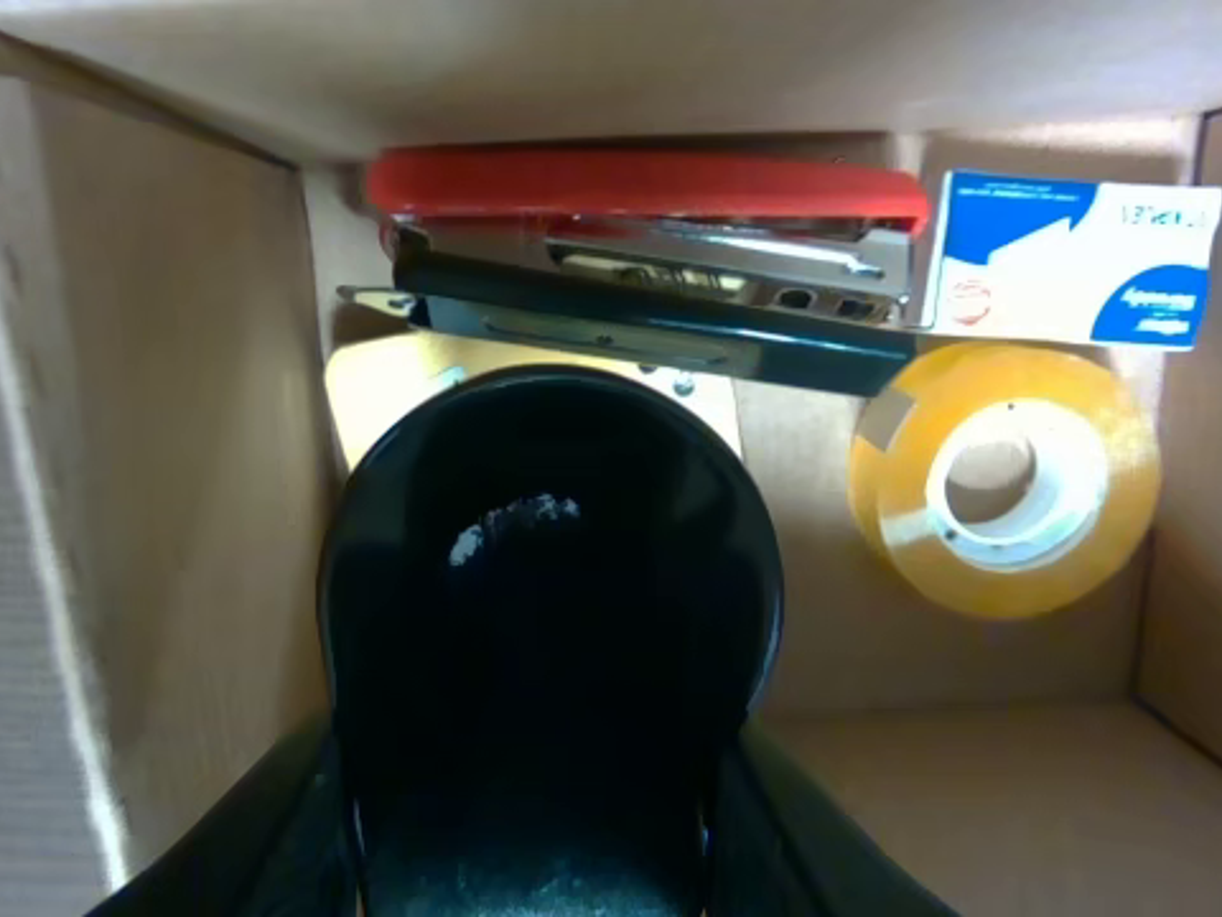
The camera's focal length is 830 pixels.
Question: Would the tape roll be on the left or right hand side of a person looking over the camera's shoulder?
Answer: right

Question: If a spotlight crossed the photo starting at the right edge, would it light the tape roll before or after lighting the centre?
Answer: before

